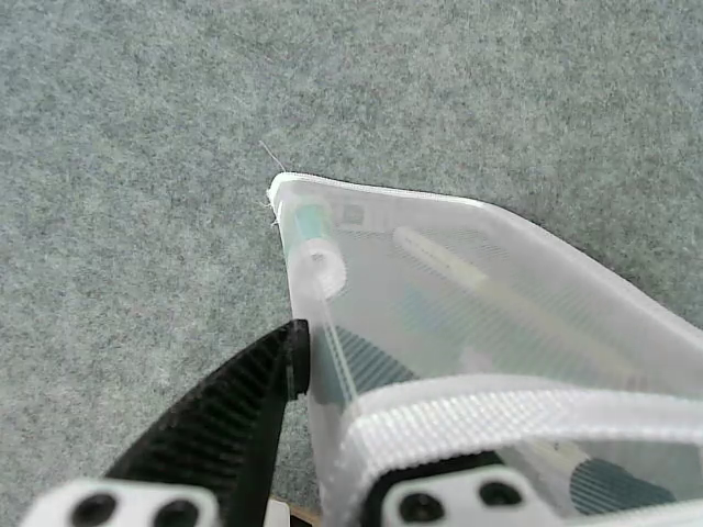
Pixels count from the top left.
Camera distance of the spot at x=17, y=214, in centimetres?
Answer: Approx. 25.5 cm.
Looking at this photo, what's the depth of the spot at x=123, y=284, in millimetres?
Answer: Approx. 262 mm.
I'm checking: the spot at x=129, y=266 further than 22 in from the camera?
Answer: No.
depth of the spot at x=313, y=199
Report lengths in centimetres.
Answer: Approx. 26.5 cm.
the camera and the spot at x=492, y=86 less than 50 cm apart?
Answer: Yes.
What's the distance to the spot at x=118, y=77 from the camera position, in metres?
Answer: Approx. 0.260 m.
